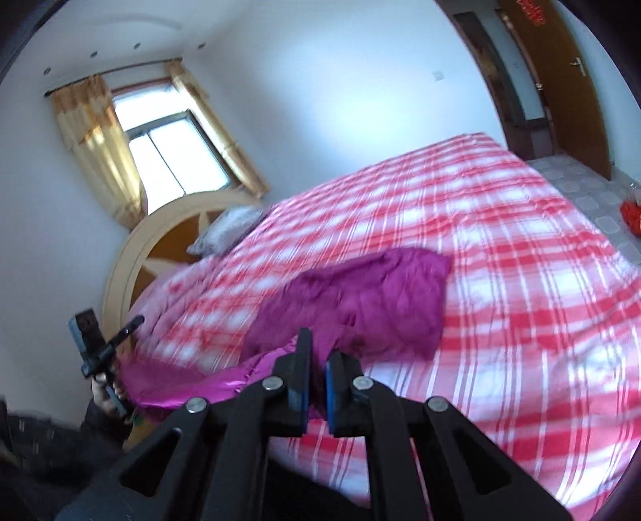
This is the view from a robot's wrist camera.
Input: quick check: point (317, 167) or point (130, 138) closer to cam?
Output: point (130, 138)
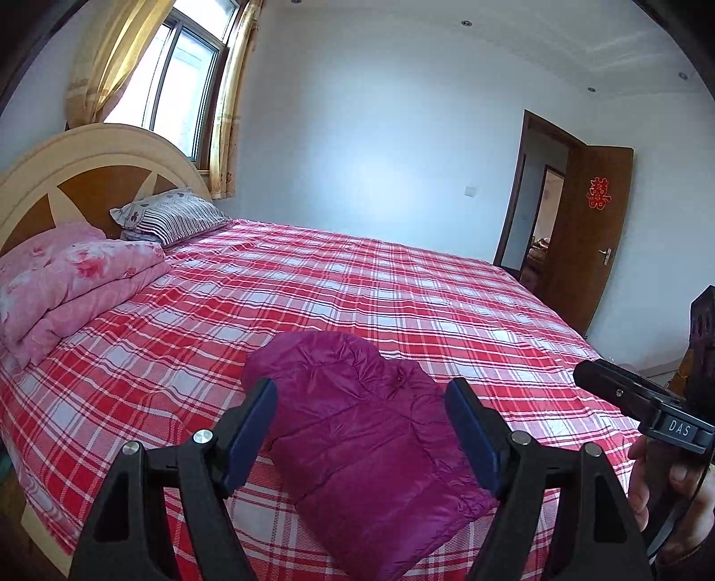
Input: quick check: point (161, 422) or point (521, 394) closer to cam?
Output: point (161, 422)
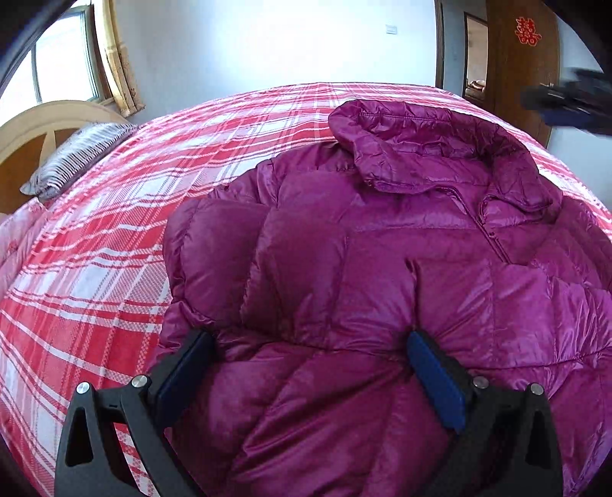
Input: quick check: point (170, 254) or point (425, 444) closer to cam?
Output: point (425, 444)
